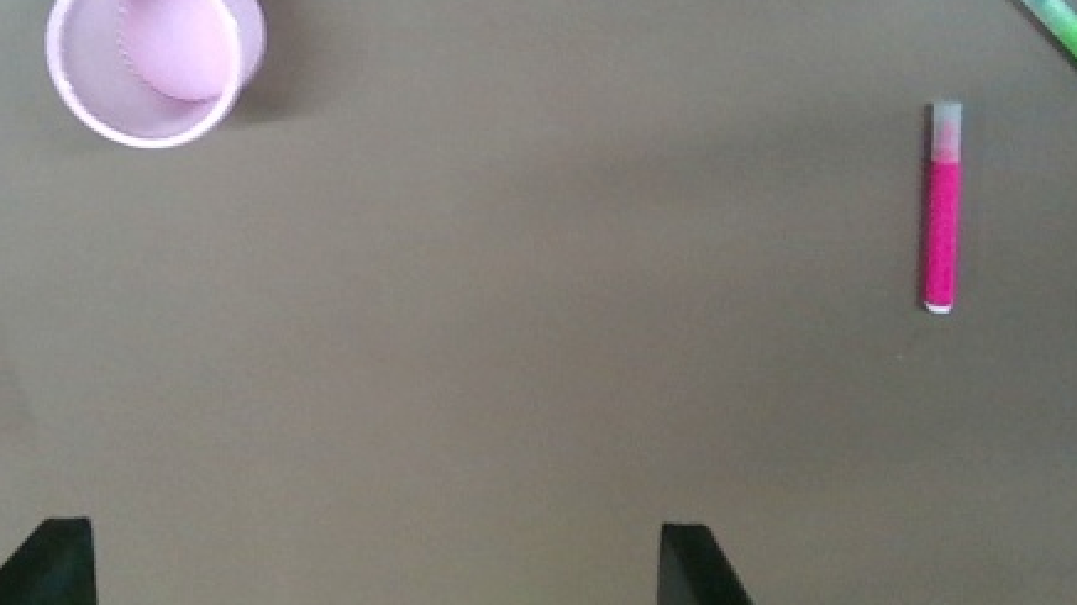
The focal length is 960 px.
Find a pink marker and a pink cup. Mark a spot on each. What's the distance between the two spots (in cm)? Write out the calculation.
Pink marker: pixel (942, 211), depth ≈ 57.7 cm
Pink cup: pixel (151, 38), depth ≈ 52.8 cm
Difference in the image plane ≈ 47.3 cm
Depth difference = 57.7 − 52.8 = 4.9 cm
Total distance = √(difference in the image plane² + depth difference²) = √(47.3² + 4.9²) = 47.6 cm
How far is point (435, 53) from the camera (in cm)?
54.6
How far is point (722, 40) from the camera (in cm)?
55.0
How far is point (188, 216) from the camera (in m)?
0.57
